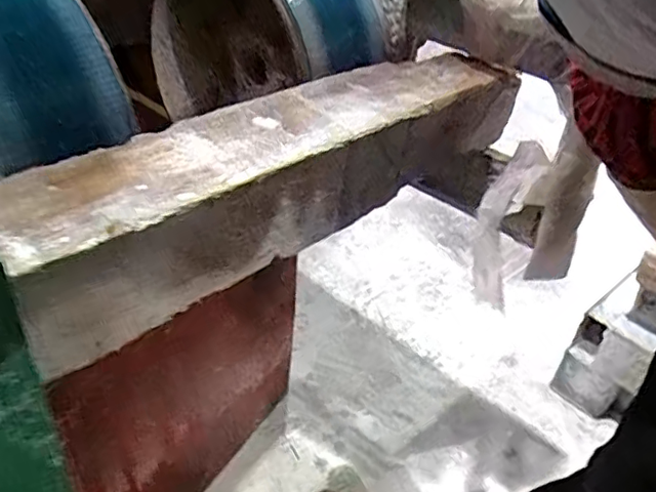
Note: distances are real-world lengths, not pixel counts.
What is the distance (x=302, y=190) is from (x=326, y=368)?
2.344ft

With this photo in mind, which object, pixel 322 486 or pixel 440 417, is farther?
pixel 440 417

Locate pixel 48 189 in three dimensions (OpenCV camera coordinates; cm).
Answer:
(-17.0, -3.5, 35.9)

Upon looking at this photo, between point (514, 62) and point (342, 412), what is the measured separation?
664mm

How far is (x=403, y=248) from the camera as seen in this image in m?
1.41

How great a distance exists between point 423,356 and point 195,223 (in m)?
0.87

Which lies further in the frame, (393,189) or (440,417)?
(440,417)

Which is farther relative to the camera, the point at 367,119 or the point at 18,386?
the point at 367,119

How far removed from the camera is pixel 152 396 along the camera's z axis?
0.68 meters

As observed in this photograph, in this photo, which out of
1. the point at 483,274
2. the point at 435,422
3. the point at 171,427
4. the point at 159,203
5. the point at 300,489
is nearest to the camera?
the point at 159,203

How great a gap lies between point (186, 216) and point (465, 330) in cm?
94.9

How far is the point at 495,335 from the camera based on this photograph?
1217 millimetres

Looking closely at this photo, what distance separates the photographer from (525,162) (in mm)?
645

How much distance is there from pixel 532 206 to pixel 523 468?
54.1 centimetres

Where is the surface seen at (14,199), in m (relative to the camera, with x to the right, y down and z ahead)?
(-0.186, -0.028, 0.350)

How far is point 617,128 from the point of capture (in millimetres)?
399

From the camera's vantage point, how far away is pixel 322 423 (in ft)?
3.35

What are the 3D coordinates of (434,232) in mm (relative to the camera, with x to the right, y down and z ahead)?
(258, -34, 1476)

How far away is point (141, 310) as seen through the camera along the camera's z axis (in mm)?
388

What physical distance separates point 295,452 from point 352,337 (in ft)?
0.95

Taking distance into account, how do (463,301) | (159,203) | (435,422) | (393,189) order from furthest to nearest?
1. (463,301)
2. (435,422)
3. (393,189)
4. (159,203)

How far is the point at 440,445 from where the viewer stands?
101.5 cm

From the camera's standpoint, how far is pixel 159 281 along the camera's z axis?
1.266 ft
